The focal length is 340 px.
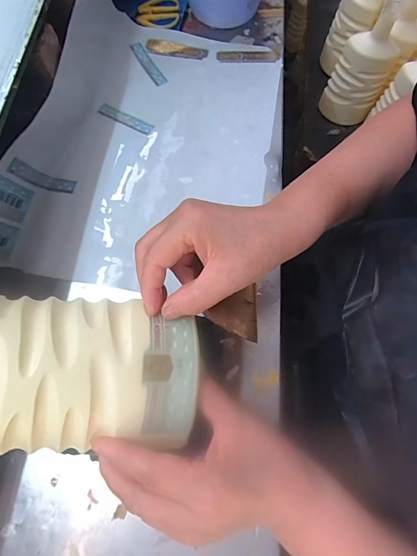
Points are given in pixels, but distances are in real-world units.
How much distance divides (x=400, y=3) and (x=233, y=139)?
0.391m

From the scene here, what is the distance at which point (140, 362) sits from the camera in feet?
0.803

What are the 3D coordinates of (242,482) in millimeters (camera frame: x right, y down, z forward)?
(22, 132, 234)

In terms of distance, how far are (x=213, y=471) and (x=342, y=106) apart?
742mm

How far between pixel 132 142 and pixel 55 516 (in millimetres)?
413

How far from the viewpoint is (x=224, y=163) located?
432mm

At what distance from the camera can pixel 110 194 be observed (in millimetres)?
425

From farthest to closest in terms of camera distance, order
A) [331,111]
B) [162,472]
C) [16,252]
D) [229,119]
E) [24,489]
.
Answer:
[331,111] > [229,119] > [16,252] > [24,489] > [162,472]

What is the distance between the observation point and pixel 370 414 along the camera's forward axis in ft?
0.816

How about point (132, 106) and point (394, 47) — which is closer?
point (132, 106)

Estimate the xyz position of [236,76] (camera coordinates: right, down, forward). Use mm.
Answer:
(41, -296, 477)

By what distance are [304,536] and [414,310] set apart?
174mm

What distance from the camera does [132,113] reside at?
45.9 cm

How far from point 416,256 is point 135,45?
1.604 feet

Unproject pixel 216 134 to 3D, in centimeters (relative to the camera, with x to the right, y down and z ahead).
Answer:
(1.2, -19.4, 44.7)

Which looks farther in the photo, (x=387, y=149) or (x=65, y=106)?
(x=65, y=106)

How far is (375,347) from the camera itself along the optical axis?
23.8 cm

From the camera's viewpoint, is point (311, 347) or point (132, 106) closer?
point (311, 347)

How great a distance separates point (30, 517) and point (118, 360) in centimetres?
22.3

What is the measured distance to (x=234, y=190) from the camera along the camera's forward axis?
424 millimetres

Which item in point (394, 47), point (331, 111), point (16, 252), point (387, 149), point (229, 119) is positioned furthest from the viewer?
point (331, 111)

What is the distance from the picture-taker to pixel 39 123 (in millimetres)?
417

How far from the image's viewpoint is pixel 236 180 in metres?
0.425
